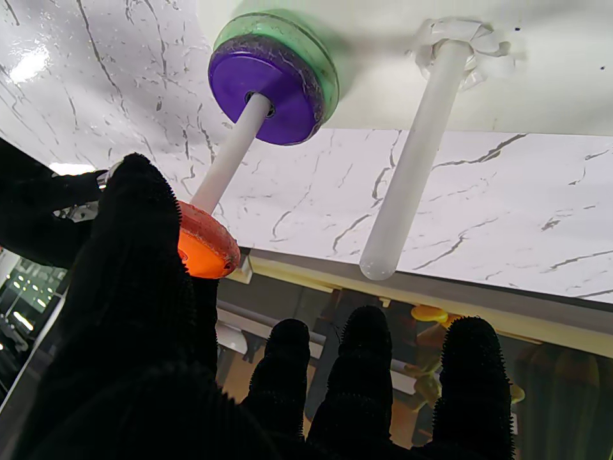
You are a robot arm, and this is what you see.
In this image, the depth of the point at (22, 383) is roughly 100.8 centimeters.
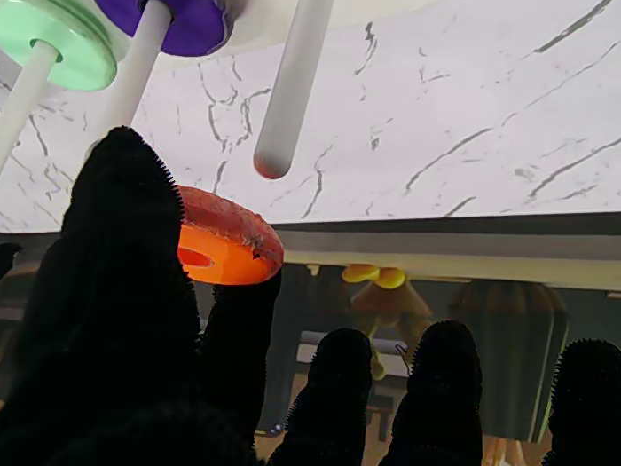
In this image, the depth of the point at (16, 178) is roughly 55.1 centimeters.
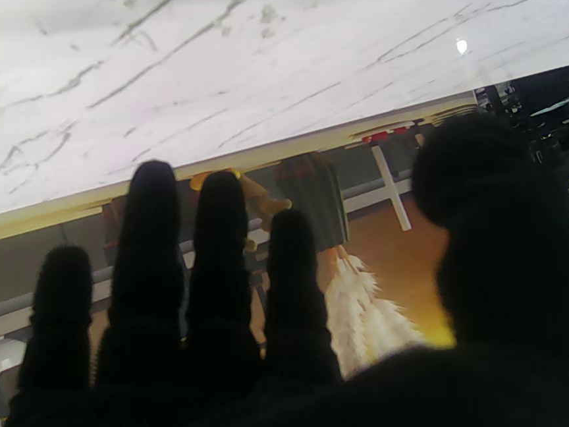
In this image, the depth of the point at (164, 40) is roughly 15.5 centimeters.
